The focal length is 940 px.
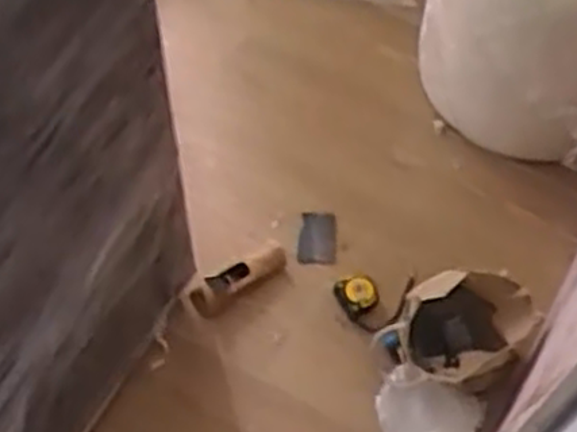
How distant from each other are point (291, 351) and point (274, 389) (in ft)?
0.225

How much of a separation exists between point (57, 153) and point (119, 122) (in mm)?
105

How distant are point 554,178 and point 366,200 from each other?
0.342 metres

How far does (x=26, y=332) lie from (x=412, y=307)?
0.643 meters

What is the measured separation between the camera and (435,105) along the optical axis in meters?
1.721

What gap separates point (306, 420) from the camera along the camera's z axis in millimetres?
1497

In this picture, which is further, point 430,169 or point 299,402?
point 430,169

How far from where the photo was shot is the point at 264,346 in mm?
1549

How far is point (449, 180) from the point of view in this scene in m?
1.792

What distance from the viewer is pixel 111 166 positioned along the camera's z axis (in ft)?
3.424

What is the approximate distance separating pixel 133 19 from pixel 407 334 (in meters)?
0.705

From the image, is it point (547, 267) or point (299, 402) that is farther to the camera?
point (547, 267)

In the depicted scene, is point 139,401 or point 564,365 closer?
point 564,365

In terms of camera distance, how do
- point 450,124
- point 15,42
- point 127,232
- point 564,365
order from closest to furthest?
point 15,42 → point 564,365 → point 127,232 → point 450,124

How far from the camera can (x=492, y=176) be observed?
176.6 centimetres

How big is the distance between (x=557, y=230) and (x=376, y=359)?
471 mm

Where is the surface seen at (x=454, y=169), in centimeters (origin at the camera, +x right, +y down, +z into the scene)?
(31.8, -8.9, 178.6)

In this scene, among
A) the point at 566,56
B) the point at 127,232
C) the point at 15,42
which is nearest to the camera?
the point at 15,42

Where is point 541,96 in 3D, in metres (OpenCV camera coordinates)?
(0.410, -0.194, 1.516)

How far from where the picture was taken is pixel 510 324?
146.4cm

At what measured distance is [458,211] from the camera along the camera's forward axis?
1773 mm

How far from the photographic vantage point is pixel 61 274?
1.092 metres

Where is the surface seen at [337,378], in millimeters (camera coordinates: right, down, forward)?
(80, 267, 1521)
